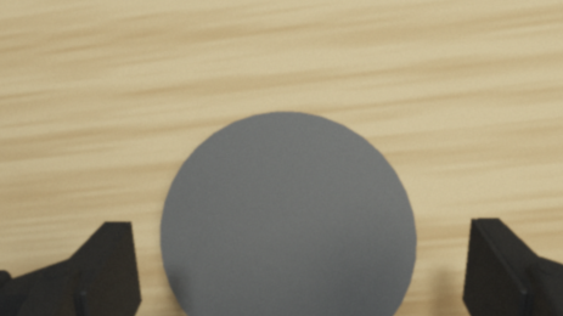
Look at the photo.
Give me the range from the camera to the surface at <103, 127>. Tell me briefly. Answer: Approximately 19.8 cm.
Looking at this photo, is the surface at <15, 288> or the surface at <392, 40> farther from where the picture was taken? Tell me briefly. Answer: The surface at <392, 40> is deeper.
The coaster located at <288, 240> is how far from the camera? Tell me briefly. Answer: I'd estimate 18.7 cm.
What depth does the camera see the surface at <164, 57> at? Tell me briefly. Answer: About 19.4 cm from the camera.
Depth to the surface at <362, 169>, please. Tell me briefly. Answer: Approximately 18.2 cm.
Range to the surface at <456, 249>? Tell me briefly. Answer: About 18.3 cm from the camera.
the depth at the surface at <297, 168>? Tell me briefly. Answer: The camera is 18.5 cm from the surface at <297, 168>.
distance the surface at <15, 288> and the coaster located at <288, 240>
Tell me briefly. Answer: 9.7 cm or so.
